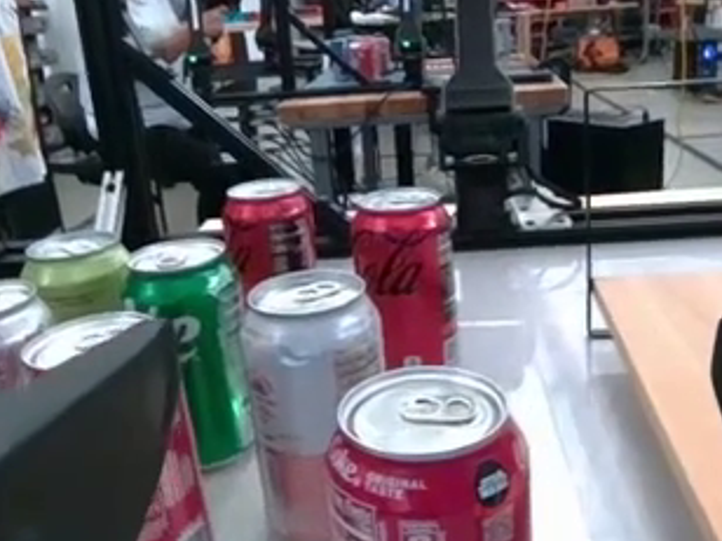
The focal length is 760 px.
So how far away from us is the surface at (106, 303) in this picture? around 0.454 m
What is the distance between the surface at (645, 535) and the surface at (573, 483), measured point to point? around 0.051 m
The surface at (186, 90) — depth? around 0.787 m
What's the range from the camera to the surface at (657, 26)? around 4.178 m
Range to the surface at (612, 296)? around 0.506 m
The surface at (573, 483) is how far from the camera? around 0.398 m
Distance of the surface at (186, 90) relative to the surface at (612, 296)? around 0.494 m
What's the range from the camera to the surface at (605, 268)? around 0.711 m
